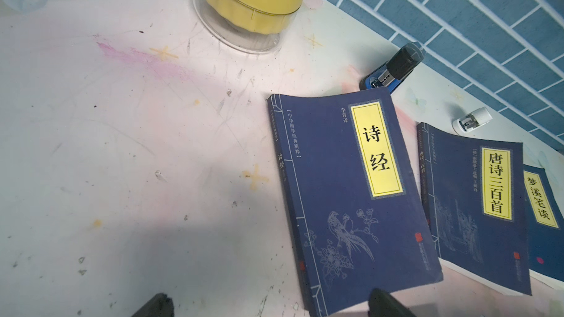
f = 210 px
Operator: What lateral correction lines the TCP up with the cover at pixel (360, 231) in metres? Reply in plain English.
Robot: Around 0.080 m right.
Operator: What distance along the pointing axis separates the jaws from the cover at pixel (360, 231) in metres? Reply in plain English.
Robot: 0.082 m or so.
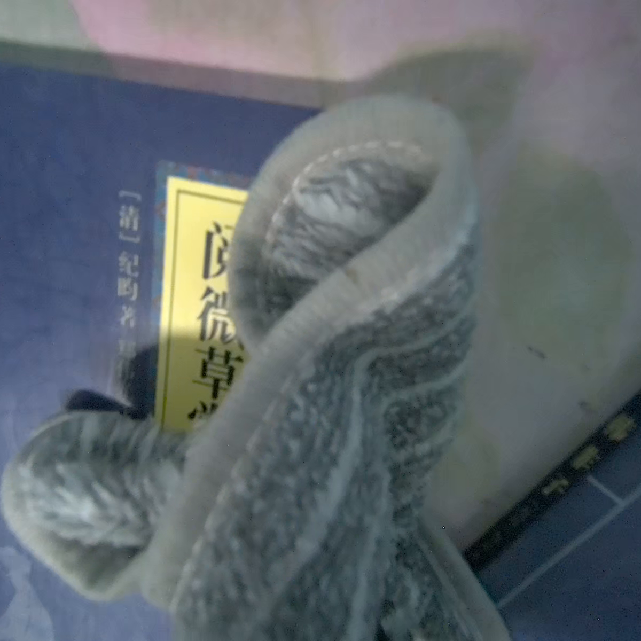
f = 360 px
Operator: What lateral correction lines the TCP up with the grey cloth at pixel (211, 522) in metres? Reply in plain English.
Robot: Around 0.010 m left.
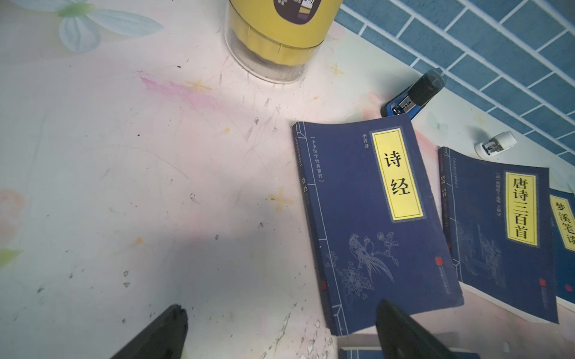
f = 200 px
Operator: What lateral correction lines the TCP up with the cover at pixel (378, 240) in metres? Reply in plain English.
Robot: Around 0.092 m right.
